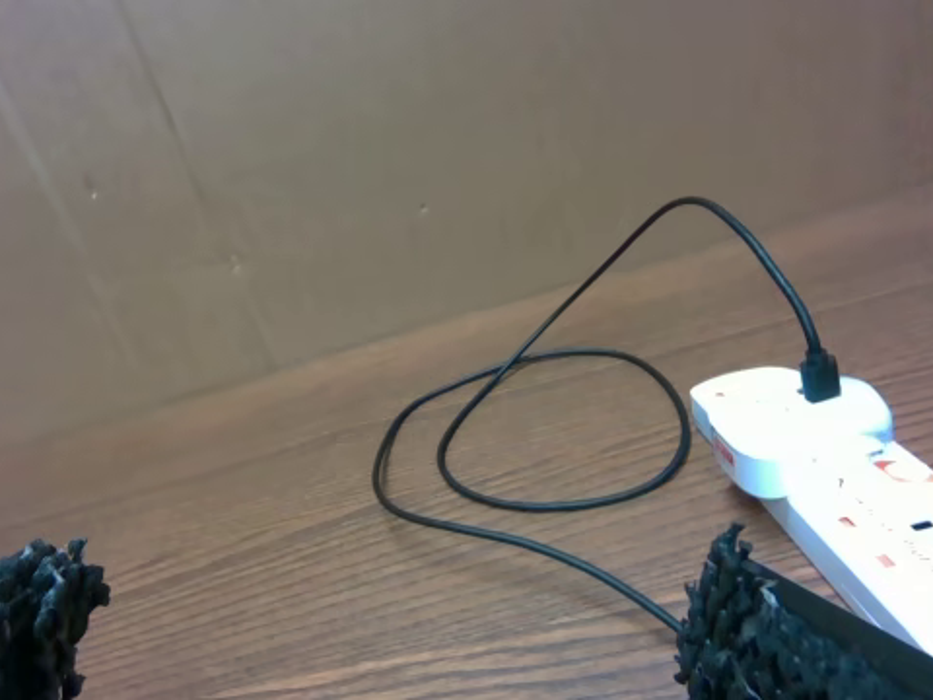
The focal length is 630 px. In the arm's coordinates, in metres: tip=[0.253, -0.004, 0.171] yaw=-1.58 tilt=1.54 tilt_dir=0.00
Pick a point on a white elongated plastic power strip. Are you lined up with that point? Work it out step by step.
White elongated plastic power strip: pixel (914, 553)
Where the gripper would land if lowered straight down: below the image
Offset right in the image: about 0.159 m
Offset up in the image: about 0.111 m
Image right, in the arm's axes = (cos(yaw), sin(yaw)) = (cos(-1.58), sin(-1.58)) = (-0.009, -1.000)
Image up, in the arm's axes = (-sin(yaw), cos(yaw)) = (1.000, -0.009)
Move = offset right * image right + offset up * image up = 0.159 * (-0.009, -1.000) + 0.111 * (1.000, -0.009) = (0.110, -0.160) m
New position = tip + move = (0.253, -0.004) + (0.110, -0.160) = (0.363, -0.164) m
Length of the move = sqrt(0.110^2 + (-0.160)^2) = 0.194 m
Lined up (within 0.02 m)? 0.194 >= 0.02, so no
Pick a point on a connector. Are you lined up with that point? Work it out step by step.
Connector: pixel (819, 368)
Where the gripper would land if lowered straight down: below the image
Offset right in the image: about 0.160 m
Offset up in the image: about 0.173 m
Image right, in the arm's axes = (cos(yaw), sin(yaw)) = (cos(-1.58), sin(-1.58)) = (-0.009, -1.000)
Image up, in the arm's axes = (-sin(yaw), cos(yaw)) = (1.000, -0.009)
Move = offset right * image right + offset up * image up = 0.160 * (-0.009, -1.000) + 0.173 * (1.000, -0.009) = (0.172, -0.162) m
New position = tip + move = (0.253, -0.004) + (0.172, -0.162) = (0.425, -0.166) m
Length of the move = sqrt(0.172^2 + (-0.162)^2) = 0.236 m
Lined up (within 0.02 m)? 0.236 >= 0.02, so no
